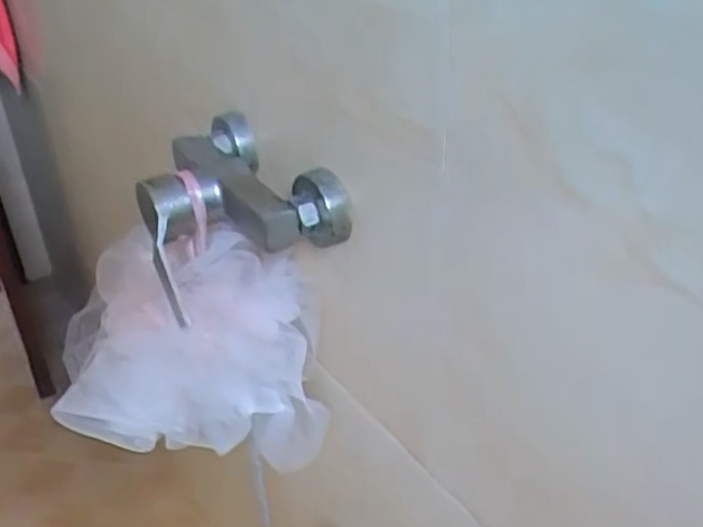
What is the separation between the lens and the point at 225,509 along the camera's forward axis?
4.697 feet

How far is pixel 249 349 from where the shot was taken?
59.8 cm

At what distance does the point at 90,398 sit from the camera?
569 millimetres

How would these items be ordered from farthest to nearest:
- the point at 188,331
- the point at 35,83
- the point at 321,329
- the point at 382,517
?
the point at 35,83 > the point at 382,517 > the point at 321,329 > the point at 188,331

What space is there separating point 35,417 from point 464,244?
1507mm

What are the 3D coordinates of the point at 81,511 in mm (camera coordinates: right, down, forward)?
(-553, 509, 1500)

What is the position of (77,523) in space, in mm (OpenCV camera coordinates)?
(-552, 526, 1482)

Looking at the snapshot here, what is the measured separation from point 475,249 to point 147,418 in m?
0.287

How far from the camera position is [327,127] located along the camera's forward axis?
622 millimetres

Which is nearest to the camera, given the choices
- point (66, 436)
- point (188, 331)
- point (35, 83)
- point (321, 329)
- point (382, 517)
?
point (188, 331)

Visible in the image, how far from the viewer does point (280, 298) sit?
599 mm

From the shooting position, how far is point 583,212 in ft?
1.166

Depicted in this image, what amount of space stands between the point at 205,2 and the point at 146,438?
0.339 m

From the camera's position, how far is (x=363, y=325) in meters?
0.610

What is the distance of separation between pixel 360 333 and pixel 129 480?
1099 millimetres

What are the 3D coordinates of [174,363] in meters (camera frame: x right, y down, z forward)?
(-0.136, 0.077, 0.560)

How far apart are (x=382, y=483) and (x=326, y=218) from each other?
277mm

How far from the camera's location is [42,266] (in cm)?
203.0

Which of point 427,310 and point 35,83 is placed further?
point 35,83

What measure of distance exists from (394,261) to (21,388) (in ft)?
4.934

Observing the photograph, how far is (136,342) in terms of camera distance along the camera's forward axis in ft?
1.909

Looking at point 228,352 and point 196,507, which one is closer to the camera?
point 228,352

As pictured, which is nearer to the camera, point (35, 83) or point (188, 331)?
point (188, 331)
